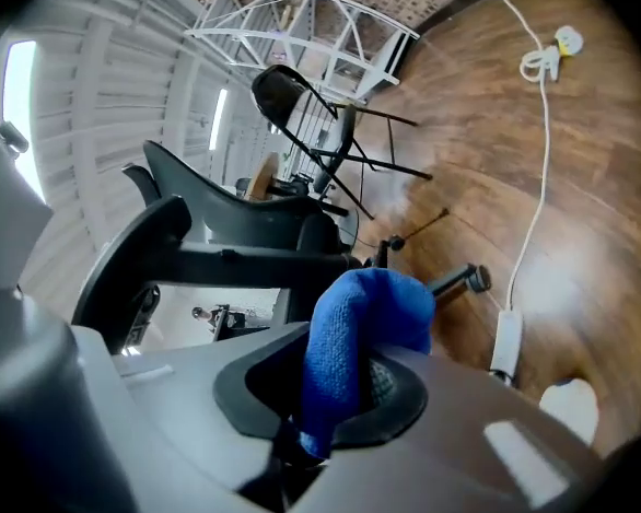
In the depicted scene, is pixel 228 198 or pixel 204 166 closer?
pixel 228 198

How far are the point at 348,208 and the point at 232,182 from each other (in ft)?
17.44

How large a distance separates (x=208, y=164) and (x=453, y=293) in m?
5.42

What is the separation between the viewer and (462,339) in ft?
1.19

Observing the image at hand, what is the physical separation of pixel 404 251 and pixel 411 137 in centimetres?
66.8

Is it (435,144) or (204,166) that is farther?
(204,166)

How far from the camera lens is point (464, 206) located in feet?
1.37

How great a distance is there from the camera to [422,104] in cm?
62.7

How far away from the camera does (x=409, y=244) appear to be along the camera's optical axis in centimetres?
64.7

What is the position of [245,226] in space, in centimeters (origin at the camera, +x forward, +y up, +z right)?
(43.7, 8.1, -21.2)

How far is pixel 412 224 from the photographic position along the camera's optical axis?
2.137ft

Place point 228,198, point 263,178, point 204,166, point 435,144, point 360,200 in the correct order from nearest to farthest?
point 228,198
point 435,144
point 263,178
point 360,200
point 204,166

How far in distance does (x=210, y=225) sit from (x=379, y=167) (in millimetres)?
1119

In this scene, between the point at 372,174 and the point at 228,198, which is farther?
the point at 372,174

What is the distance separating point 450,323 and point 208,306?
5021mm

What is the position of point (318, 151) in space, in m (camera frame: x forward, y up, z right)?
(0.567, 0.407, -0.008)

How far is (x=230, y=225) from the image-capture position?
451 mm

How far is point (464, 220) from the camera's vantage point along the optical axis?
1.367ft

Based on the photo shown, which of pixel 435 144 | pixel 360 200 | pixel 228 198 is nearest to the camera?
pixel 228 198

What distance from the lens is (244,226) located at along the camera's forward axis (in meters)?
0.44

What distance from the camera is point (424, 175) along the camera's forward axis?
0.57 m

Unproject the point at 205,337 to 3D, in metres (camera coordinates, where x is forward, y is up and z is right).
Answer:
(3.364, -2.001, -2.788)

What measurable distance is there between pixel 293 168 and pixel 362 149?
1.67m
